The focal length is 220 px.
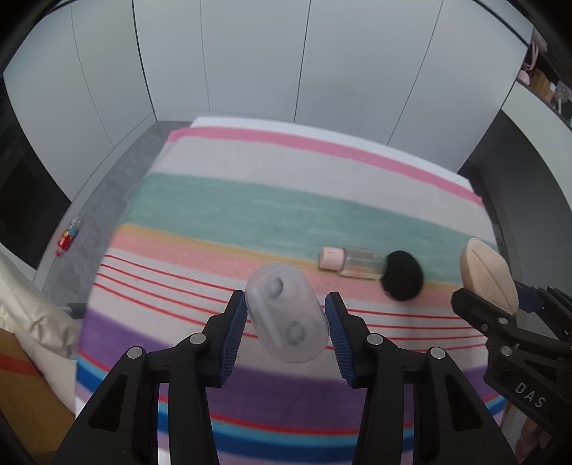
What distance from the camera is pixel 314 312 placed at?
0.393 ft

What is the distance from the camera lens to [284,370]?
16.2 centimetres

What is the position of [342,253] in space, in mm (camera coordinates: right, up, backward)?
(53, -11, -193)

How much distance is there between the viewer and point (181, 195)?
0.24 metres

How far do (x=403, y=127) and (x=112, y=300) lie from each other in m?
1.14

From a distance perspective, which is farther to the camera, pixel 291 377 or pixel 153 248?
pixel 153 248

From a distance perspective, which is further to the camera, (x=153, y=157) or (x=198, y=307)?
(x=153, y=157)

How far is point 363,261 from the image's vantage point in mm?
196

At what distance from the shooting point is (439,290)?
20.6cm

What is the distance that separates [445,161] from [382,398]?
1.23 m

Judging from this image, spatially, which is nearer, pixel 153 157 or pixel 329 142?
pixel 329 142

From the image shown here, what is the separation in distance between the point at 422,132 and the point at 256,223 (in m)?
1.01

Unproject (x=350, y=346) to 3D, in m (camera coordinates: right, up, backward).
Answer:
(0.026, -0.040, -0.075)

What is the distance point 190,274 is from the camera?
0.640ft

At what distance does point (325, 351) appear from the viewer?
17.2 cm

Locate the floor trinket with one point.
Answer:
(68, 238)

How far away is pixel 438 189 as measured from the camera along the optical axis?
0.950 feet

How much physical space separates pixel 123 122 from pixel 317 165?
4.001ft
